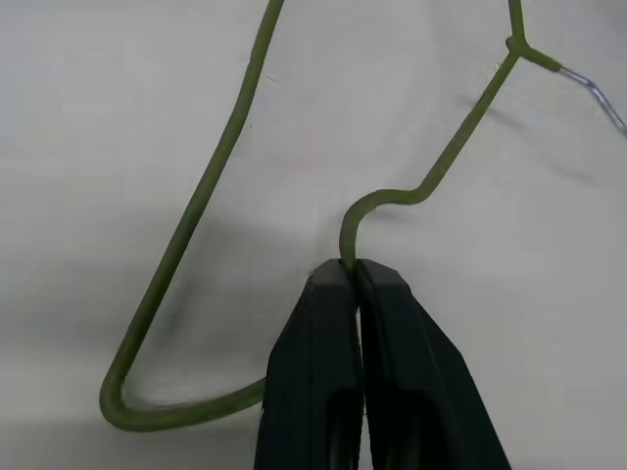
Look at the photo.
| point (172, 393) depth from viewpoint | 9 cm |
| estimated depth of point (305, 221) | 12 cm |
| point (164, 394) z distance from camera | 9 cm |
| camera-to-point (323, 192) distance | 12 cm |
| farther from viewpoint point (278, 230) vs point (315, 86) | point (315, 86) |
